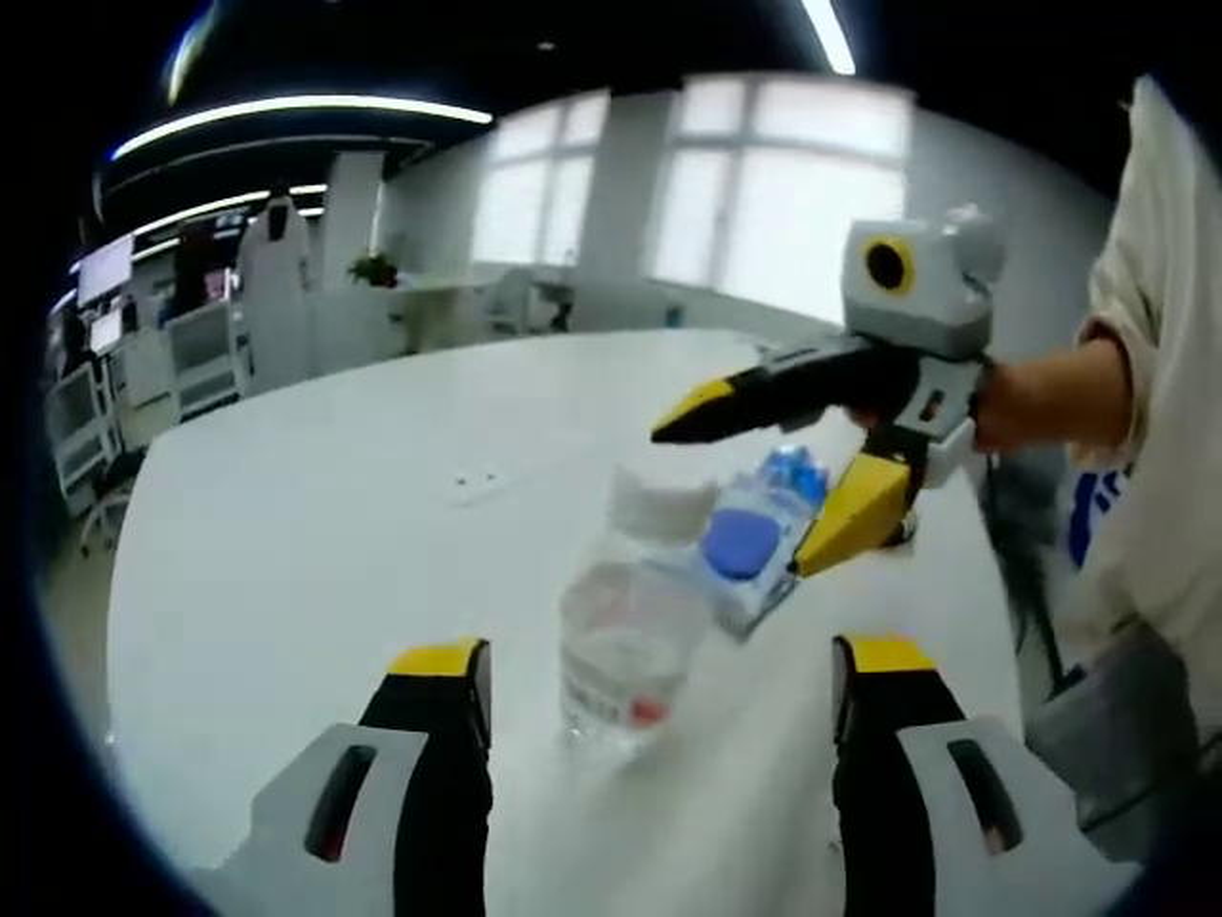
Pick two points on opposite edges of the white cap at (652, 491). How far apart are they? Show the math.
Physical span ≈ 3.0 cm
Edge pixels: (612, 486), (714, 499)
Span in the image = sqrt((714 - 612)^2 + (499 - 486)^2) = 103 px
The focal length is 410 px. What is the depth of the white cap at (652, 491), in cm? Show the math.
Distance from the camera = focal length * physical span / span in the image = 410 * 3.0 / 103 = 11.9 cm
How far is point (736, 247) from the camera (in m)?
2.34
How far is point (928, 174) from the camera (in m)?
1.49
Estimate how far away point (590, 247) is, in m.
2.90
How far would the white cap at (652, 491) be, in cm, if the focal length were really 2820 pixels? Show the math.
Distance from the camera = focal length * physical span / span in the image = 2820 * 3.0 / 103 = 82.1 cm
